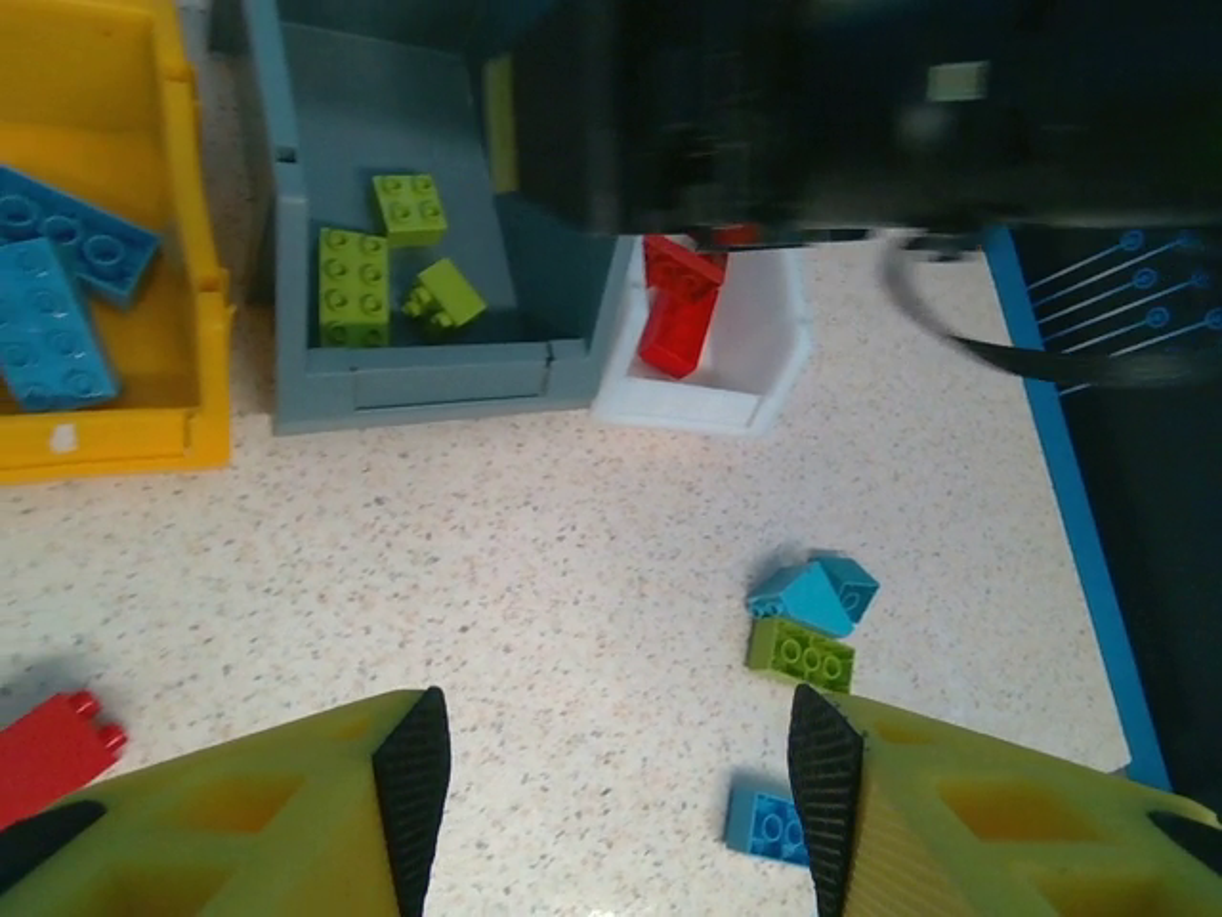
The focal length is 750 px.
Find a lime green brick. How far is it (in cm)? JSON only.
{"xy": [787, 650], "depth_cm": 43.5}
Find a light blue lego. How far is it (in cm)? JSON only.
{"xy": [825, 593], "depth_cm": 44.0}
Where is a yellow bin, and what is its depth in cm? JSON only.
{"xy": [100, 104], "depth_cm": 31.8}
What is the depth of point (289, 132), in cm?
26.0
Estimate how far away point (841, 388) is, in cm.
54.3
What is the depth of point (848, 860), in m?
0.073
